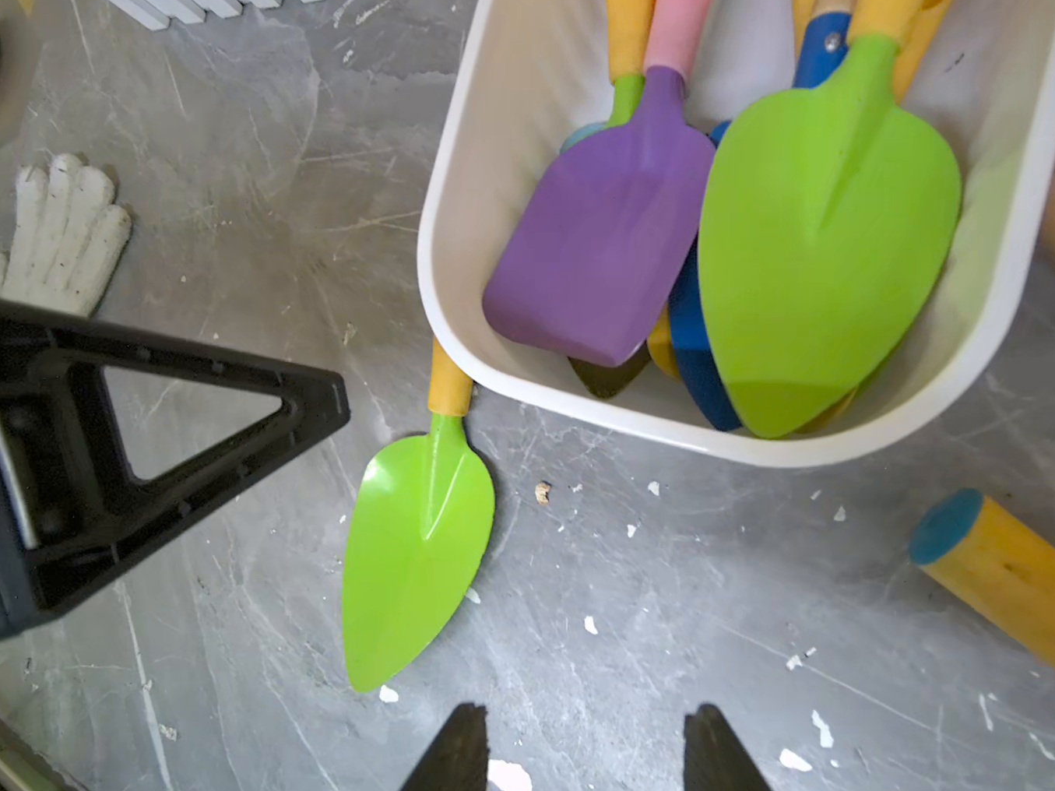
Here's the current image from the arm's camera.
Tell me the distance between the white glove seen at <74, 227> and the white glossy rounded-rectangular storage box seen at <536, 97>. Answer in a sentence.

A straight line from the white glove seen at <74, 227> to the white glossy rounded-rectangular storage box seen at <536, 97> would be 359 millimeters long.

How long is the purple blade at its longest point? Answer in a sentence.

At full length, the purple blade measures close to 100 millimeters.

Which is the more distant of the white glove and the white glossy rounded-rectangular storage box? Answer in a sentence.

Given the white glove and the white glossy rounded-rectangular storage box, the farther one from the lens is the white glove.

